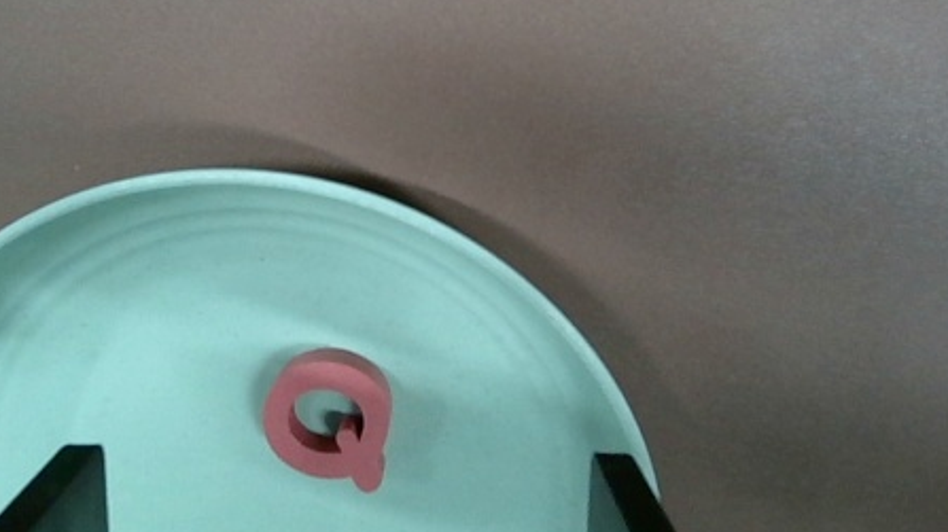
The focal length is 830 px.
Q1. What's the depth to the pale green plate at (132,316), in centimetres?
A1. 21.0 centimetres

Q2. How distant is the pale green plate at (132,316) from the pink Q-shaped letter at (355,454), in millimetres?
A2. 67 millimetres

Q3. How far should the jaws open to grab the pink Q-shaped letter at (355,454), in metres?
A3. 0.031 metres

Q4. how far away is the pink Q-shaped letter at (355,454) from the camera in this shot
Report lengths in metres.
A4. 0.209 metres

